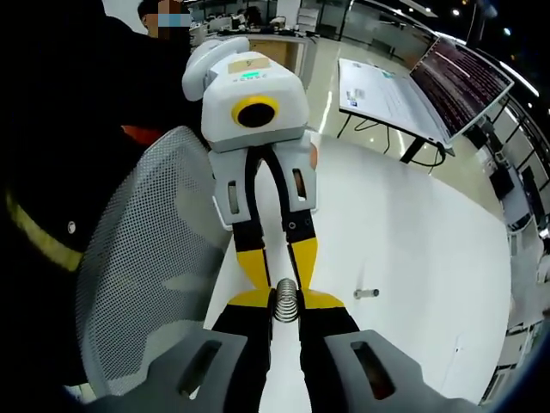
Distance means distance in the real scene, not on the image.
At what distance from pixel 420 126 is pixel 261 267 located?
379 mm

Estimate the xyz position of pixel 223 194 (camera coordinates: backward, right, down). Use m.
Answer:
(-0.136, -0.045, -0.012)

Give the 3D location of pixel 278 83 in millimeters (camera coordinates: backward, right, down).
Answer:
(-80, -2, -67)

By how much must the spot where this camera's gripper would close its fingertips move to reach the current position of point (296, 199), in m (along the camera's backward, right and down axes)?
(-0.014, 0.007, -0.070)

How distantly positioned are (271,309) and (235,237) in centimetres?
6.4

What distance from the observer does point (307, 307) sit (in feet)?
0.275

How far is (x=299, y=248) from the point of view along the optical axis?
13.5 centimetres

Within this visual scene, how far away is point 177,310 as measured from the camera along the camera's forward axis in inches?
8.58

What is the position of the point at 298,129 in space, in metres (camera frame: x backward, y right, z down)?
(-0.125, 0.012, -0.059)

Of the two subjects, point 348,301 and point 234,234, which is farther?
point 348,301

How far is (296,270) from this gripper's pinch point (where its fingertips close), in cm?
1.9

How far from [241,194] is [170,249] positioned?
0.155 meters

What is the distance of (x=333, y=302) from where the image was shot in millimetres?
85

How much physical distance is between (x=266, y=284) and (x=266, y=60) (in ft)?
0.512

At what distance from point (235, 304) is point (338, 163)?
0.360 meters

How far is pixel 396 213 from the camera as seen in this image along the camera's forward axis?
332mm

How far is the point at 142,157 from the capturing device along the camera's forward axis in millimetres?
154

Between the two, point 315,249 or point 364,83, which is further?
point 364,83

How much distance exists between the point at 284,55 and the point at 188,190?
5.932 feet

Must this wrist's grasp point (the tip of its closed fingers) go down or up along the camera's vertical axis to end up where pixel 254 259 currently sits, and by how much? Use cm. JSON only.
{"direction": "up", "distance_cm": 2.4}

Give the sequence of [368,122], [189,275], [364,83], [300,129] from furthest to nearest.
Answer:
[368,122]
[364,83]
[189,275]
[300,129]

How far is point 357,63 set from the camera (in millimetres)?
396

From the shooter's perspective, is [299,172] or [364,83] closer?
[299,172]

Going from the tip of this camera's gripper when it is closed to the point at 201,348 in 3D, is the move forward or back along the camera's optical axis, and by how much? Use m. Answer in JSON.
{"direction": "back", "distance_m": 0.079}

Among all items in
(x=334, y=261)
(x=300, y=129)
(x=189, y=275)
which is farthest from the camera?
(x=334, y=261)

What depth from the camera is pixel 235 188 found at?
0.139 meters

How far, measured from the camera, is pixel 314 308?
0.082 metres
